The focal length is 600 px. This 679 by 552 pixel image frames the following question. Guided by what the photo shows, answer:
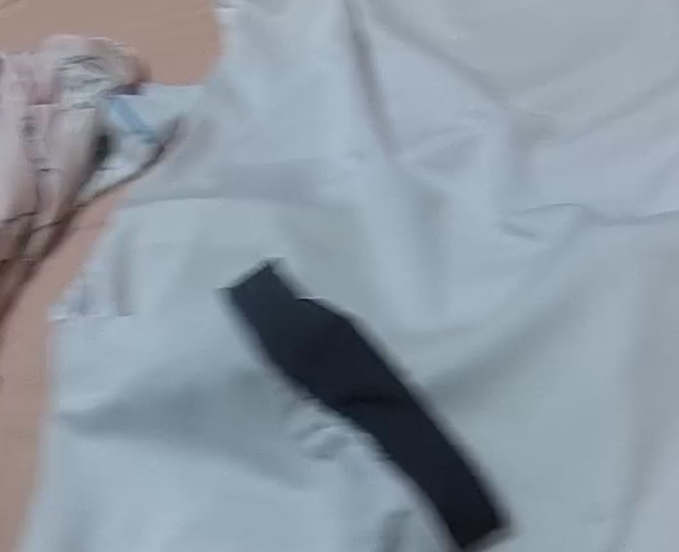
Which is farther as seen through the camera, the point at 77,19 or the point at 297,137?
the point at 77,19

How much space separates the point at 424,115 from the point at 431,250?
2.31 inches

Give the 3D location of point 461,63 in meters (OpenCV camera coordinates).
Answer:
(0.047, -0.083, 0.216)

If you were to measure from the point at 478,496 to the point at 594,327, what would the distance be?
48 millimetres

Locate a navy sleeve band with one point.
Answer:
(360,399)

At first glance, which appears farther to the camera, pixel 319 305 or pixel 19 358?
pixel 19 358

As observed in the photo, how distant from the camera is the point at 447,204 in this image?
0.597 ft

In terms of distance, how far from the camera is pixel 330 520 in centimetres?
12.1

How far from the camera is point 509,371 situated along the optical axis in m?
0.13

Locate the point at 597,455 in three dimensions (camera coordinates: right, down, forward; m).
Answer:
(0.058, 0.036, 0.120)

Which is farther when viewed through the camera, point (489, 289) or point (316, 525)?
point (489, 289)

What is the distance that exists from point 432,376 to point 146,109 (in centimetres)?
19.0

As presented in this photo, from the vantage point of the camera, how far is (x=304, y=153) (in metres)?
0.21

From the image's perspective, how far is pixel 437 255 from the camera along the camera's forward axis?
0.17 metres

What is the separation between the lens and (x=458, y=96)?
0.667 ft

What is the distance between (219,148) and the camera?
23.0cm

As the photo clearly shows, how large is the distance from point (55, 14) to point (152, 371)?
17.41 inches

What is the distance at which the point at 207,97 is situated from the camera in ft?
0.84
